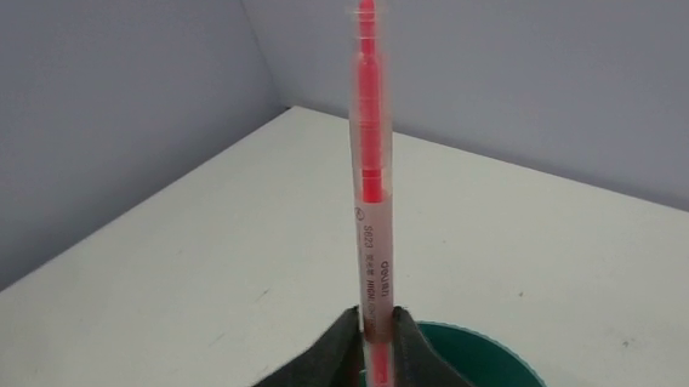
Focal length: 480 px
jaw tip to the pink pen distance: 5.2 centimetres
